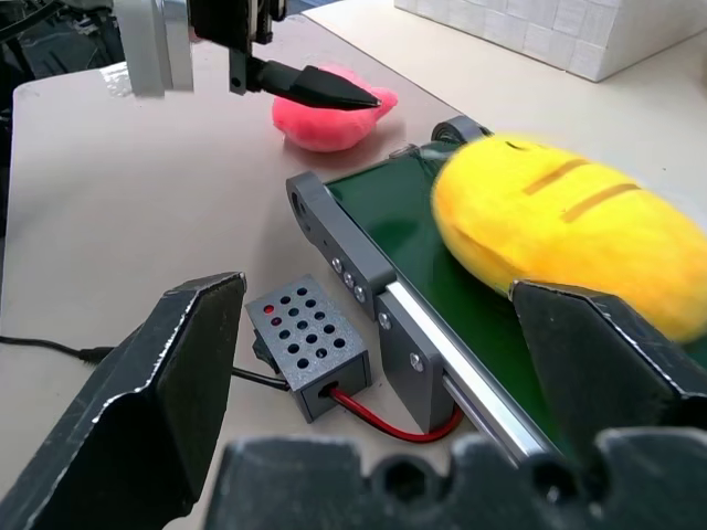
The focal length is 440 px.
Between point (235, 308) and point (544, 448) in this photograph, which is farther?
point (544, 448)

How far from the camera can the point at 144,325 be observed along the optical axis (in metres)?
0.070

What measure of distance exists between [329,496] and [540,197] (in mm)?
157

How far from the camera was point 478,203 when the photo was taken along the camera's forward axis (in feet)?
0.595

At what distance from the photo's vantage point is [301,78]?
254 millimetres

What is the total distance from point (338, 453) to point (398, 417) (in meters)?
0.174

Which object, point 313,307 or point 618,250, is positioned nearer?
point 618,250

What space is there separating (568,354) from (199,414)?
2.60 inches

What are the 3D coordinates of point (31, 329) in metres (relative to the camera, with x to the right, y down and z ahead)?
(-0.205, 0.042, 0.279)

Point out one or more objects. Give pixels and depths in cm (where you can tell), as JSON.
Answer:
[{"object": "belt", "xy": [436, 248], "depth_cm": 20.7}, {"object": "toy", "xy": [574, 237], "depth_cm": 15.8}, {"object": "pink plush", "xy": [326, 115]}]

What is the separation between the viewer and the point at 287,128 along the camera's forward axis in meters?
0.349

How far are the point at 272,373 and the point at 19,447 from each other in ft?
0.442

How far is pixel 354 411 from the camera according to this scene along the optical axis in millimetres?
207

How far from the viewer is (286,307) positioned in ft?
0.734

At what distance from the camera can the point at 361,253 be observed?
0.198 m

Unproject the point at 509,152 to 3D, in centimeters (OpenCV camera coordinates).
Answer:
(7.3, -5.0, 19.5)

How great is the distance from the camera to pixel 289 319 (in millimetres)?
219

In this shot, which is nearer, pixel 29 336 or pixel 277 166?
pixel 29 336
